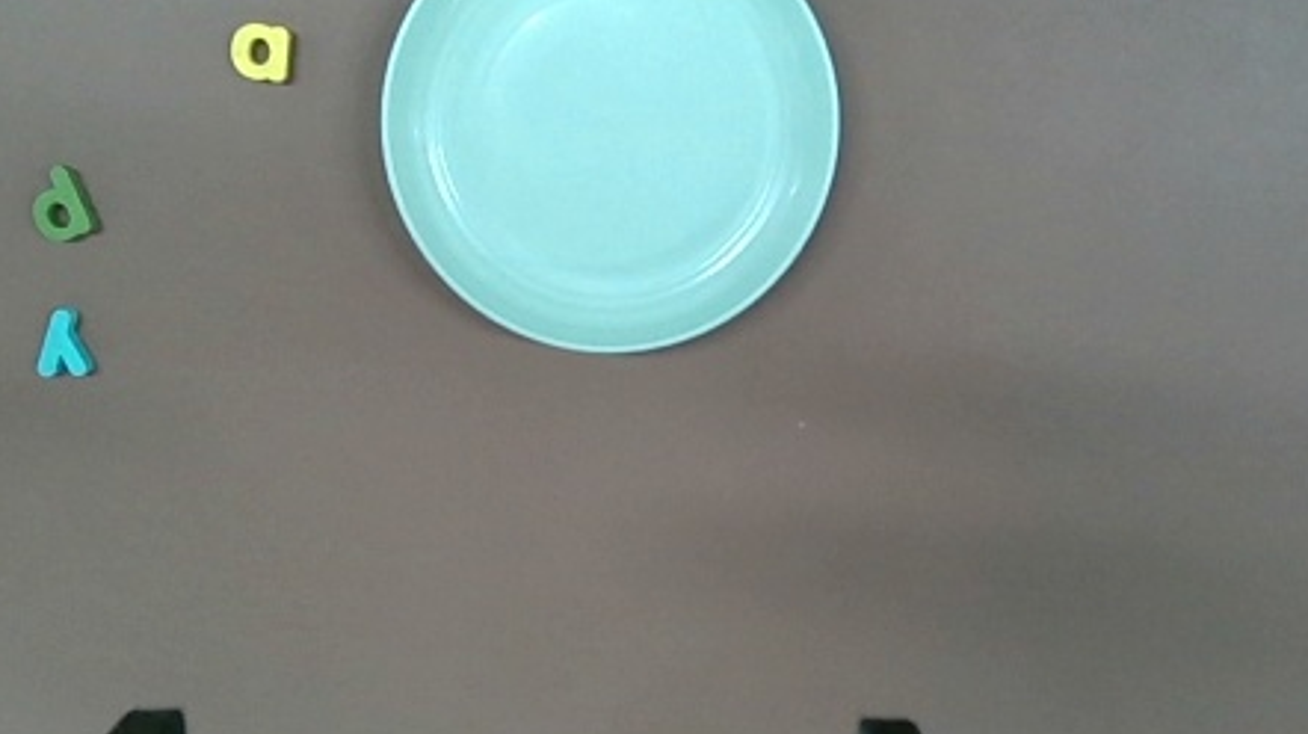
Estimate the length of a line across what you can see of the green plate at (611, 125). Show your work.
Actual size ~ 20.0 cm
Opposite edges: (380, 122), (838, 122)
Size in pixels = 838 - 380 = 458 px
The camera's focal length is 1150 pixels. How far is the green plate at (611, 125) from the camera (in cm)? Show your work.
Distance from the camera = focal length * actual size / size in pixels = 1150 * 20.0 / 458 = 50.2 cm
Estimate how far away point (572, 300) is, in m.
0.528
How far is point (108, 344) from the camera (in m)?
0.547
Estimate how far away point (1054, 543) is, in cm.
56.7
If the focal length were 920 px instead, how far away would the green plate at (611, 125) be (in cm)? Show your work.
Distance from the camera = focal length * actual size / size in pixels = 920 * 20.0 / 458 = 40.2 cm
